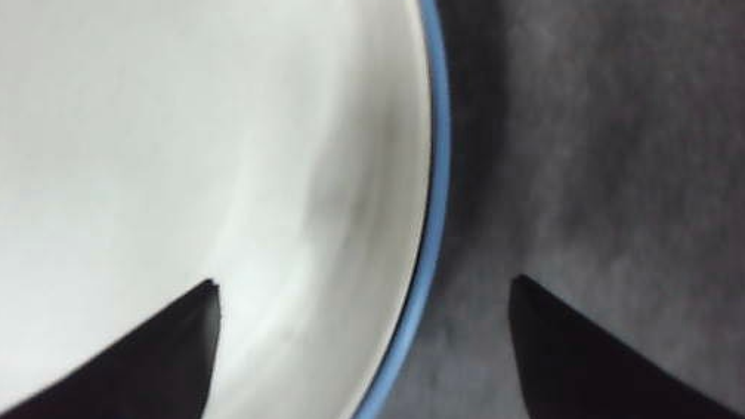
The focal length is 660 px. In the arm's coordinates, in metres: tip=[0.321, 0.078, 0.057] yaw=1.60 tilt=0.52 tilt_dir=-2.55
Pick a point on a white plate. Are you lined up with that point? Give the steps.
White plate: pixel (154, 64)
Spot straight below the gripper: (381, 292)
Error right in the image: about -0.063 m
Error up in the image: about 0.051 m
Image right, in the arm's axes = (cos(yaw), sin(yaw)) = (cos(1.60), sin(1.60)) = (-0.029, 1.000)
Image up, in the arm's axes = (-sin(yaw), cos(yaw)) = (-1.000, -0.029)
Move = error right * image right + error up * image up = -0.063 * (-0.029, 1.000) + 0.051 * (-1.000, -0.029) = (-0.049, -0.064) m
Goal = tip + move = (0.321, 0.078) + (-0.049, -0.064) = (0.272, 0.014) m
Length of the move = sqrt((-0.049)^2 + (-0.064)^2) = 0.081 m
Lined up (within 0.02 m)? 0.081 >= 0.02, so no
